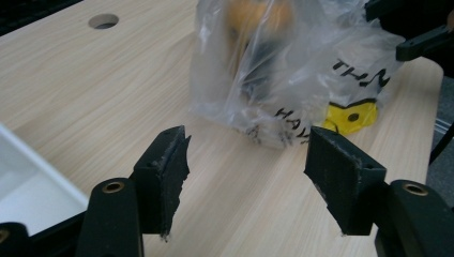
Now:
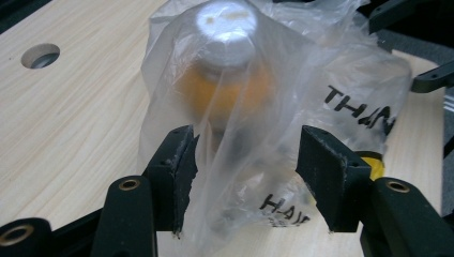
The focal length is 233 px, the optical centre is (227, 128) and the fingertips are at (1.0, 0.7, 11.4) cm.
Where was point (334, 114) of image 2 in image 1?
[340, 78]
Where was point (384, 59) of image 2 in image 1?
[385, 37]
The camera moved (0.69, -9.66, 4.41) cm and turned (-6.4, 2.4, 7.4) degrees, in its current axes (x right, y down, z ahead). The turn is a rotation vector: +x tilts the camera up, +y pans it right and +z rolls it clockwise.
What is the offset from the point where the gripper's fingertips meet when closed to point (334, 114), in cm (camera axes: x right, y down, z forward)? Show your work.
In image 1: (340, 78)
Lens distortion: small
With the camera's turn undone = (340, 78) rotated by (6.4, -2.4, -7.4) degrees = (323, 37)
Shift in y = 37 - 114 = -77 px
Pixels from centre = 37 - 128 = -91 px
Depth = (focal length * move down - pixels from centre * move ahead) / shift = (233 * (-9.66) - (-91) * 4.41) / (-77) = (-2250.78 - (-401.31)) / (-77) = -1849.47 / (-77) = 24.0 cm
Right of the camera = (x - centre x) * depth / focal length = (334 - 227) * 24.0 / 233 = 11.0 cm
Down from the camera = (y - centre y) * depth / focal length = (114 - 128) * 24.0 / 233 = -1.4 cm
Offset = (right, down, depth) - fingertips = (11.0, -1.4, 24.0) - (1.0, 0.7, 11.4) = (10.0, -2.1, 12.6) cm
If I closed now, would that point be between the fingertips? no
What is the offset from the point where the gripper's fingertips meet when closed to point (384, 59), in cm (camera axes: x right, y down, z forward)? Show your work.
In image 1: (385, 37)
Lens distortion: small
With the camera's turn undone = (385, 37) rotated by (6.4, -2.4, -7.4) degrees = (365, -12)
Shift in y = -12 - 59 = -71 px
Pixels from centre = -12 - 128 = -140 px
Depth = (focal length * move down - pixels from centre * move ahead) / shift = (233 * (-9.66) - (-140) * 4.41) / (-71) = (-2250.78 - (-617.4)) / (-71) = -1633.38 / (-71) = 23.0 cm
Right of the camera: about 15.7 cm
Down from the camera: about -6.9 cm
Offset = (right, down, depth) - fingertips = (15.7, -6.9, 23.0) - (1.0, 0.7, 11.4) = (14.7, -7.6, 11.6) cm
If I closed now, would that point be between the fingertips? no
